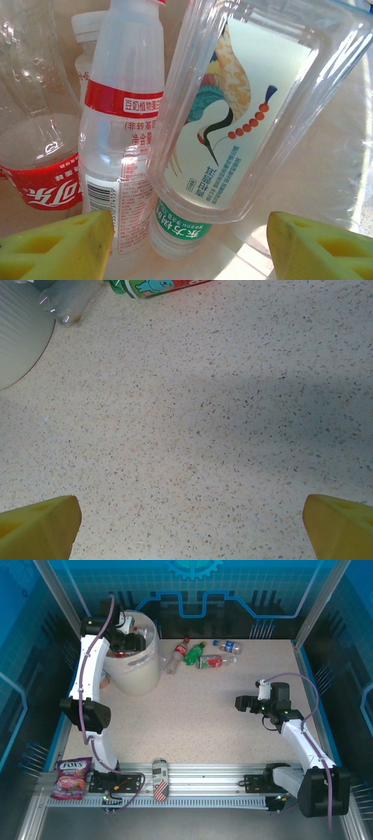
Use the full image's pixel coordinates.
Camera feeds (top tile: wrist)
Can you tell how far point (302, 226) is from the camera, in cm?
7.5
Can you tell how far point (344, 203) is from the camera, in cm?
42.9
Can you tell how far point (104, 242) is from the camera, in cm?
8.6
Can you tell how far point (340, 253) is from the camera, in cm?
7.0
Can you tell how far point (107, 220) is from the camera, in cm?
8.8
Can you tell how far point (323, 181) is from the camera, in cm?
42.3
